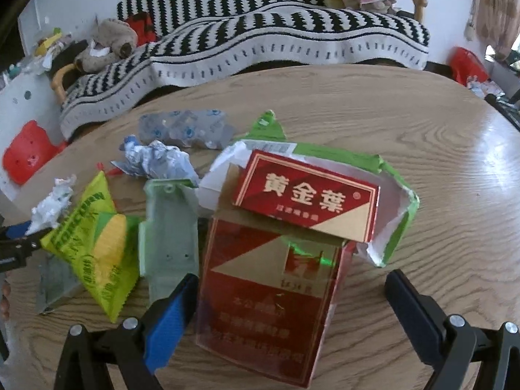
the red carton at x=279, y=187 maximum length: 55 mm
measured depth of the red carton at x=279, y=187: 86 mm
